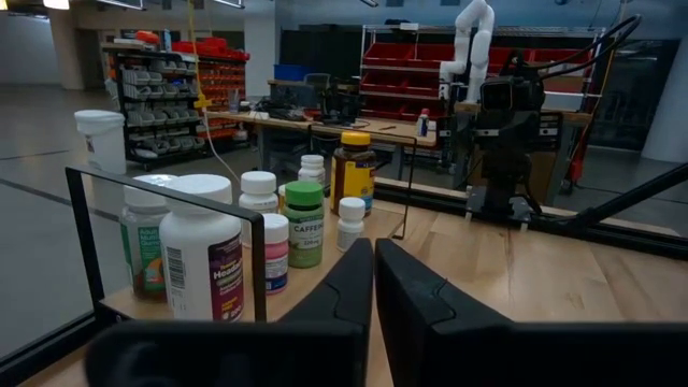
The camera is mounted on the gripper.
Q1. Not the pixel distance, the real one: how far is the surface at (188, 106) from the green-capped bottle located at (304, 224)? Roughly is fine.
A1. around 4.6 m

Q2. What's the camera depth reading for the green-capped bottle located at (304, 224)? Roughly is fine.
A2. around 0.4 m

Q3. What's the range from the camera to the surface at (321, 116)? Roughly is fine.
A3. around 3.0 m

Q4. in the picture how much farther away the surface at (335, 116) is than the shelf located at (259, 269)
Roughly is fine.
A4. around 2.8 m

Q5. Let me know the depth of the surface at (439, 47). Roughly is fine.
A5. around 4.0 m

